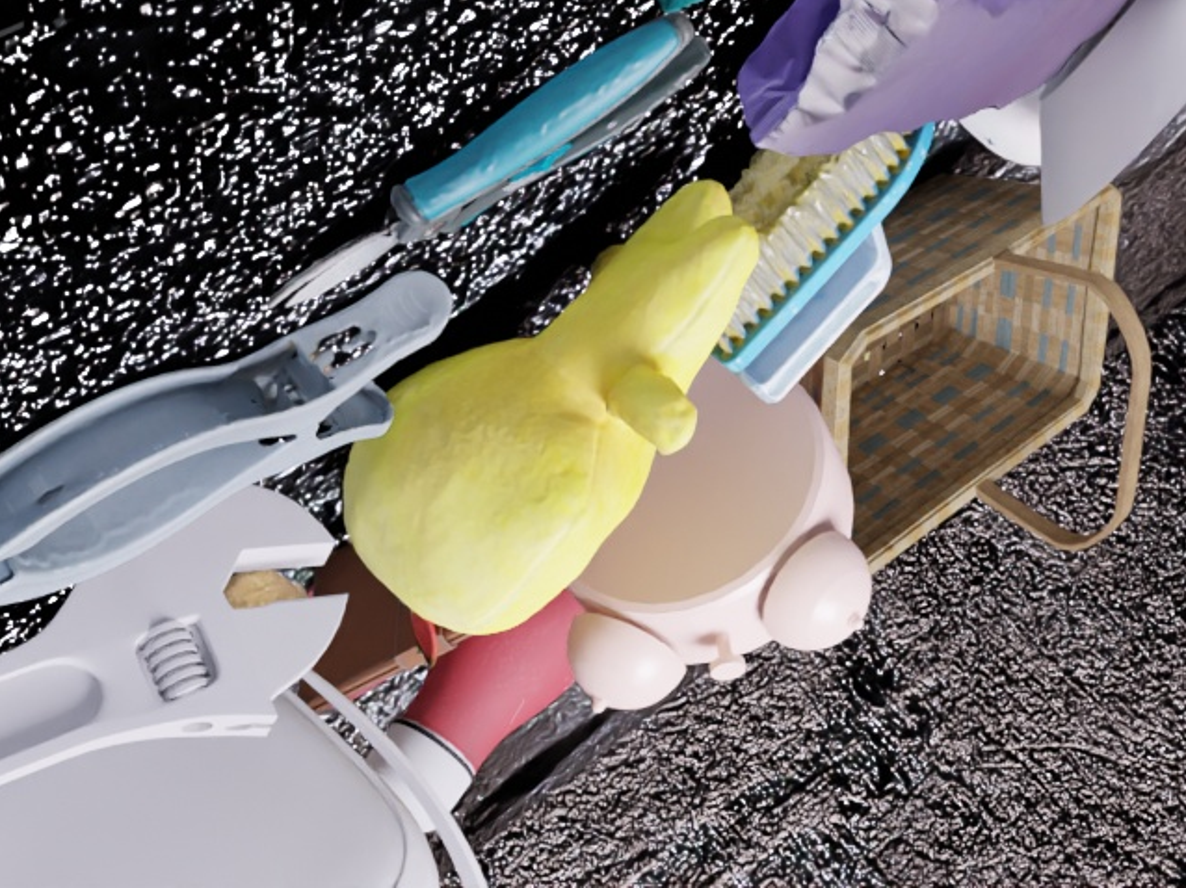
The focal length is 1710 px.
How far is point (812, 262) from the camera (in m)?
0.673
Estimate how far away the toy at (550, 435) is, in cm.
62.9
